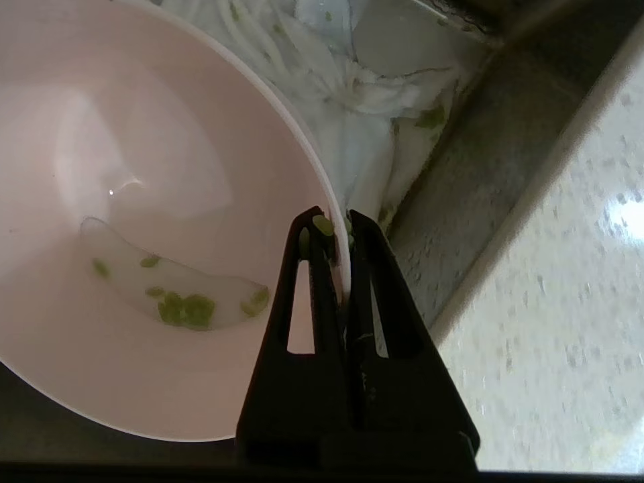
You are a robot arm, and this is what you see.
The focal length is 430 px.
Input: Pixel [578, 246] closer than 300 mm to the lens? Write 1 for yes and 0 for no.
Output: 1
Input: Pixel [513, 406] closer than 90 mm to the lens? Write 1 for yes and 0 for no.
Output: 0
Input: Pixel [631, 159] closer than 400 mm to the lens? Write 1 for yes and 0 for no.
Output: 1
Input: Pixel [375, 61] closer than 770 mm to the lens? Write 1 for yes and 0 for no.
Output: 1
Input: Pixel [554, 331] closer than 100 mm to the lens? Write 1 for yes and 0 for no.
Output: 0
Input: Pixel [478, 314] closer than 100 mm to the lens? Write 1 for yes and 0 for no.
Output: 0
